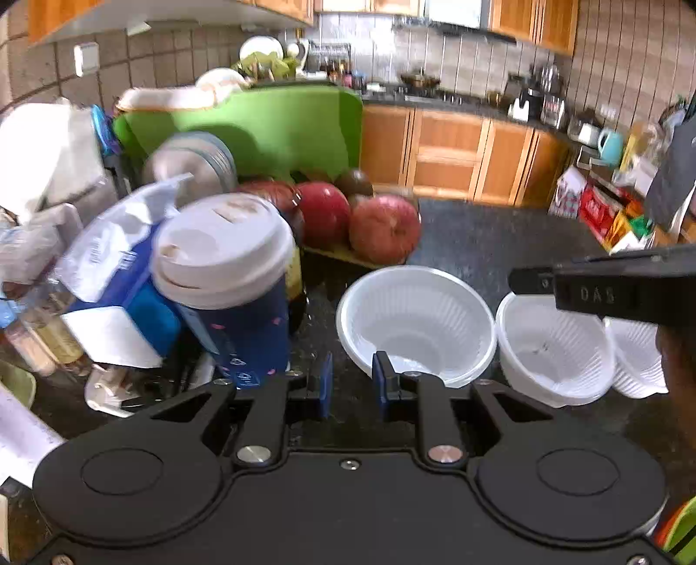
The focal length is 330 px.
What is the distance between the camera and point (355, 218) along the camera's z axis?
0.357 meters

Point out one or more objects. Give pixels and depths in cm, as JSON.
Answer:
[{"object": "dark bar", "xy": [609, 282], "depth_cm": 10.8}, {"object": "white lid", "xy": [226, 269], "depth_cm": 16.0}]

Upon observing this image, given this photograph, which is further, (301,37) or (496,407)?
(301,37)

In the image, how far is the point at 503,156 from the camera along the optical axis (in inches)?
92.52

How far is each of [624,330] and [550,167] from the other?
2.721 metres

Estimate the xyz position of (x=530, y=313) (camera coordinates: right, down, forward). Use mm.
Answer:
(176, 30, 285)

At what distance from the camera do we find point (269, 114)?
0.417m

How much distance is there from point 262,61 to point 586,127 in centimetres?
216.1

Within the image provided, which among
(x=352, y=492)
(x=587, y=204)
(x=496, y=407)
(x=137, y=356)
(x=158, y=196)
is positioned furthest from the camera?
(x=587, y=204)

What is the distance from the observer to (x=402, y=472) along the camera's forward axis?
55mm

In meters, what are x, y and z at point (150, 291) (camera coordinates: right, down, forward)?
(-0.148, 0.006, 0.206)

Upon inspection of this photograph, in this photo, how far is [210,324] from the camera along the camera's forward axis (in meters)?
0.180

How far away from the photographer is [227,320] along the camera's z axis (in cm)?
18.0

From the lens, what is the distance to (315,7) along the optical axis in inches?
70.76

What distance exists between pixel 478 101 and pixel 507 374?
2927 mm

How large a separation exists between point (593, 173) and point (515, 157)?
81.2 centimetres

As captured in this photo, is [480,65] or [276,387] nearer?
[276,387]

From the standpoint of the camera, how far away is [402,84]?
2470 mm
